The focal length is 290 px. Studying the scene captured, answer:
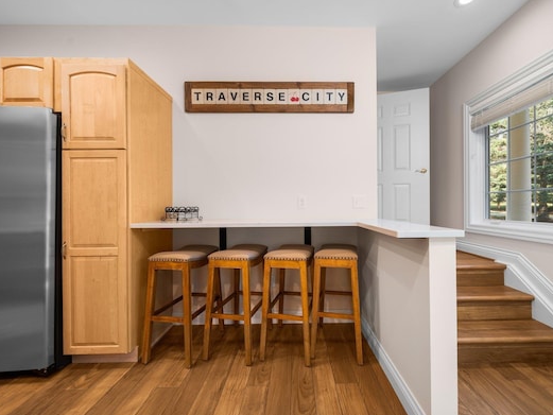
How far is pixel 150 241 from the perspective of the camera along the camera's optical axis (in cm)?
231

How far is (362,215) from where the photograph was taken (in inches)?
101

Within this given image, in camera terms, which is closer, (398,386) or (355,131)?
(398,386)

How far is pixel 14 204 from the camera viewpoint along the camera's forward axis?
6.19 ft

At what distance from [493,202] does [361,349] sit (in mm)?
2145

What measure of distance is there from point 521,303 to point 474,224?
3.12 feet

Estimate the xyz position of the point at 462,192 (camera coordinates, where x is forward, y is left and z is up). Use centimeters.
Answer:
(303, -202, 16)

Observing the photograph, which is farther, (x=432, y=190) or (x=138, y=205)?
(x=432, y=190)

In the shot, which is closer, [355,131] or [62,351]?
[62,351]

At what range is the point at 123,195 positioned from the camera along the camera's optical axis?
2006mm

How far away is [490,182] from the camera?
9.33ft

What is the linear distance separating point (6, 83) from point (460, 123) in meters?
3.90

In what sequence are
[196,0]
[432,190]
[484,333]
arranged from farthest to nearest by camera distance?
1. [432,190]
2. [196,0]
3. [484,333]

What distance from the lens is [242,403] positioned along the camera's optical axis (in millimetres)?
1553

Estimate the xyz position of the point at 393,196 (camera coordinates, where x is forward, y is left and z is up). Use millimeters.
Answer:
(3272, -1350, 122)

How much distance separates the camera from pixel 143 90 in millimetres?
2206

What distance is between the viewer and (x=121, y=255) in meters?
2.00

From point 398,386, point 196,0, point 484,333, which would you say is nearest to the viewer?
point 398,386

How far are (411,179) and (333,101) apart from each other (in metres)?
1.36

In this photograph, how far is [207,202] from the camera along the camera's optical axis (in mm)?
2672

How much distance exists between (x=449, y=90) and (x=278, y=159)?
7.58 feet

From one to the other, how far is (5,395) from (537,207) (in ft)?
12.6

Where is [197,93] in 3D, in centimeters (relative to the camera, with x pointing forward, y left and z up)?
(264, 67, 99)
